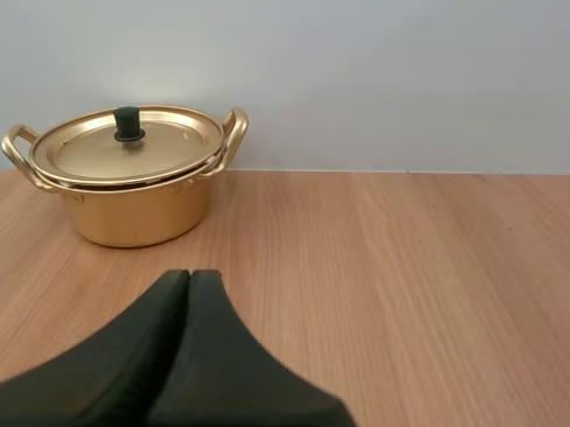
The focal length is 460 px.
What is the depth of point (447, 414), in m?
0.240
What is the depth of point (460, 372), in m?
0.263
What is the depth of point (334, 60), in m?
0.441
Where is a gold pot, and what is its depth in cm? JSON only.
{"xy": [134, 188], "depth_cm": 33.8}
